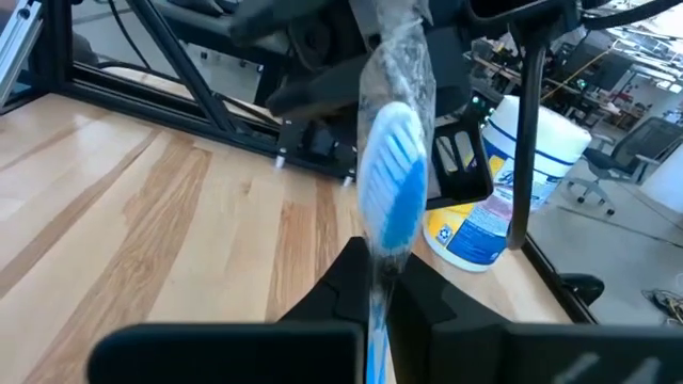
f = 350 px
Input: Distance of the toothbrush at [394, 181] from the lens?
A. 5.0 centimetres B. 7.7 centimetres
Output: B.
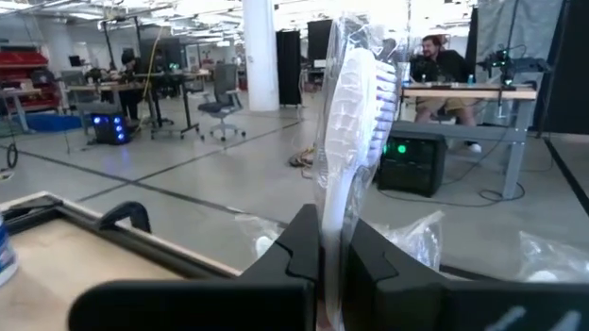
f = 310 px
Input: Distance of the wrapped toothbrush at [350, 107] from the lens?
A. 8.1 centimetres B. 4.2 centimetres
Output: A.
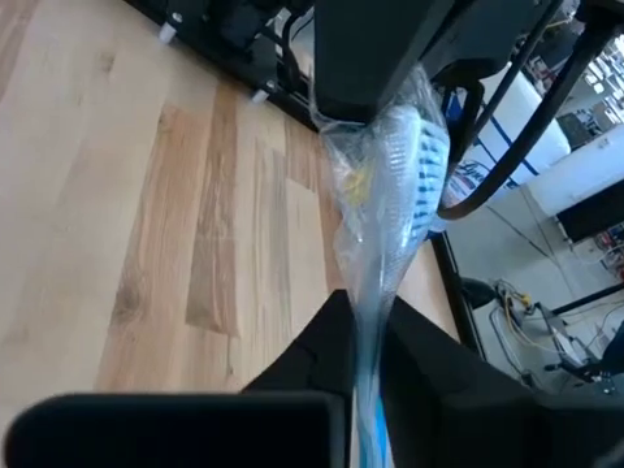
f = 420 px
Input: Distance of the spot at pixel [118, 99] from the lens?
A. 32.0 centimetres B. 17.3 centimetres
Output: A.
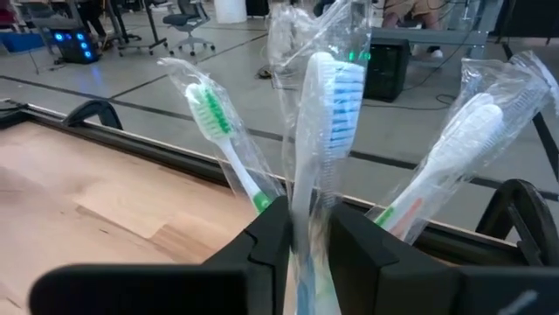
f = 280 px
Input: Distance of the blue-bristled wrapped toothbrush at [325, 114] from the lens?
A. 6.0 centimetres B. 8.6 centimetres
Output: B.
